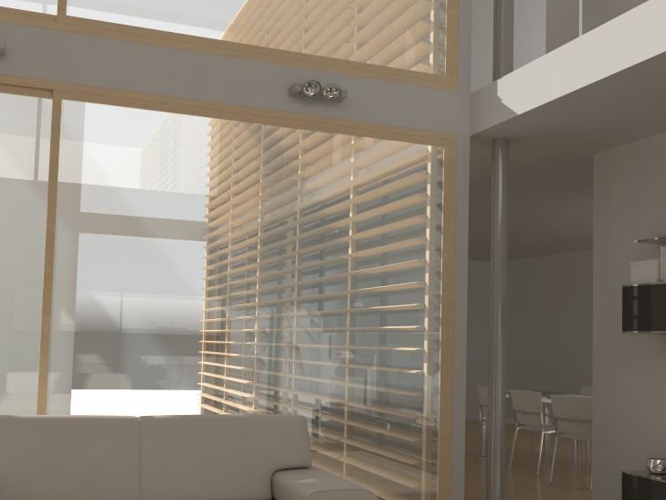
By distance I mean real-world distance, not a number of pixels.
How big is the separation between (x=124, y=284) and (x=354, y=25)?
2.31 m

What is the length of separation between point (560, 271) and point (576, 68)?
8.20 m

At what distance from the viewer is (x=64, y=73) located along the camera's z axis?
4.74 m

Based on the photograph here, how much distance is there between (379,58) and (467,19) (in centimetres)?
77

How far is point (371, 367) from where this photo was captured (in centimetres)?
529

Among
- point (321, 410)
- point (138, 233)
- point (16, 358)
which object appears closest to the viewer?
point (16, 358)

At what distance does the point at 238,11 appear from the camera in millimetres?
5183

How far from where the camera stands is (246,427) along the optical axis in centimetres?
410

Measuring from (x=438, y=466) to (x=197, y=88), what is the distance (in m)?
2.92

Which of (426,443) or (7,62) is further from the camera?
(426,443)

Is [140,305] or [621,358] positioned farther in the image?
[621,358]

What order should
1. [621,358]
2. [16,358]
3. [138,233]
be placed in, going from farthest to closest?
[621,358], [138,233], [16,358]

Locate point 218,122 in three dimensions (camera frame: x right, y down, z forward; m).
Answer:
(-0.71, -0.79, 5.07)

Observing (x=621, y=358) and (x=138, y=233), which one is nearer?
(x=138, y=233)

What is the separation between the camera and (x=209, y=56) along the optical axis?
5081mm

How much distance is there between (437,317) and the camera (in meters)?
5.50

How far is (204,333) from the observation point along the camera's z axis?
490cm

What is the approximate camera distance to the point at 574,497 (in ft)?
22.1

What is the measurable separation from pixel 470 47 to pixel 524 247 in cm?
650

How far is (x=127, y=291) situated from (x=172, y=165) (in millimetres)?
808

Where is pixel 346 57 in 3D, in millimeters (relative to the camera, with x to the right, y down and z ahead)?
(89, -1274, 5434)

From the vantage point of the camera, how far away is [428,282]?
550cm

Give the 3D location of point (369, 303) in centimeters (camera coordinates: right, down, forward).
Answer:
(24, 35, 533)
